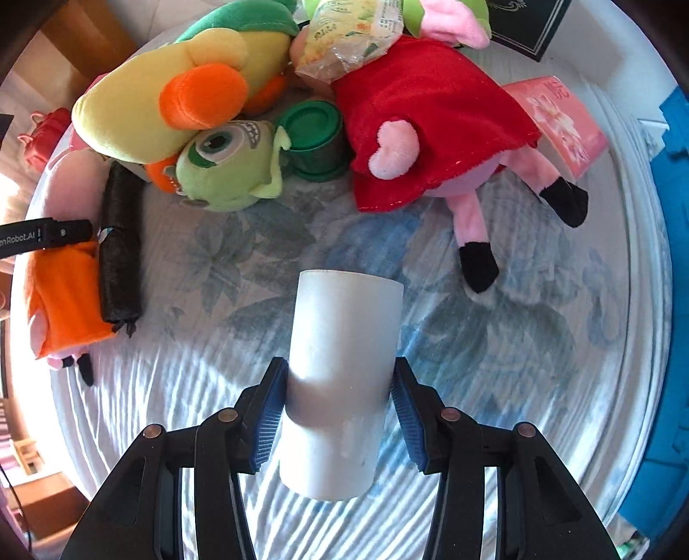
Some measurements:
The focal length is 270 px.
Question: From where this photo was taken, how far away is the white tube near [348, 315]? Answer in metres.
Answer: Roughly 0.091 m.

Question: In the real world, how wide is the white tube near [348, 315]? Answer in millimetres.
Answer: That'd be about 40 mm.

